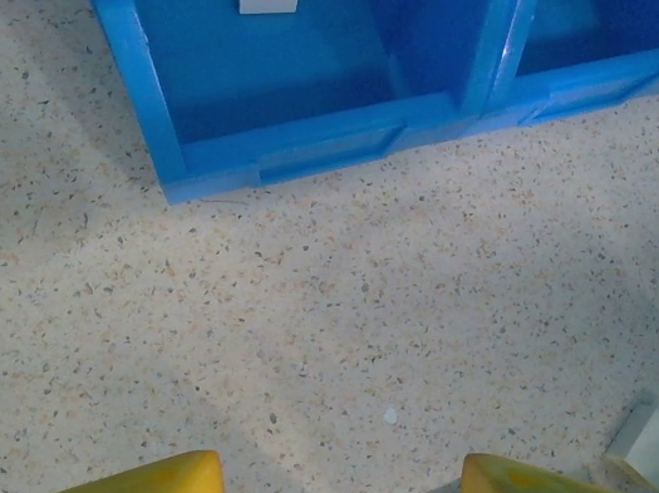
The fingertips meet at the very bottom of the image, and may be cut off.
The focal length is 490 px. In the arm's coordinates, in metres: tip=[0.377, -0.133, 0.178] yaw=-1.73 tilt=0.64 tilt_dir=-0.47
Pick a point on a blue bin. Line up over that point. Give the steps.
Blue bin: pixel (298, 151)
Spot straight below the gripper: (269, 408)
Gap right in the picture ≈ 0.006 m
Gap up in the picture ≈ 0.116 m
Picture right, in the arm's axes = (cos(yaw), sin(yaw)) = (cos(-1.73), sin(-1.73)) = (-0.159, -0.987)
Picture up, in the arm's axes = (-sin(yaw), cos(yaw)) = (0.987, -0.159)
Move = gap right · picture right + gap up · picture up = 0.006 · (-0.159, -0.987) + 0.116 · (0.987, -0.159) = (0.114, -0.024) m
Goal = tip + move = (0.377, -0.133) + (0.114, -0.024) = (0.491, -0.157) m
Length of the move = √(0.114² + (-0.024)²) = 0.116 m
Lined up already (within 0.02 m)? 0.116 ≥ 0.02, so no
